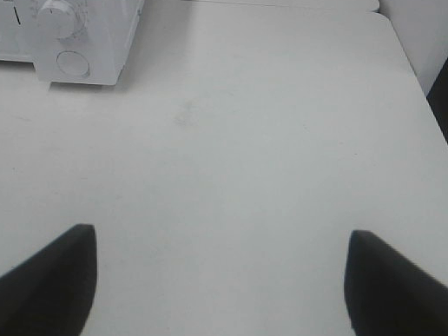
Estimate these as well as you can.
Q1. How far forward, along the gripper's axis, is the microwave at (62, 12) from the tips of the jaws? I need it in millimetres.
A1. about 357 millimetres

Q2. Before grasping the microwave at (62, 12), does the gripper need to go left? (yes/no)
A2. yes

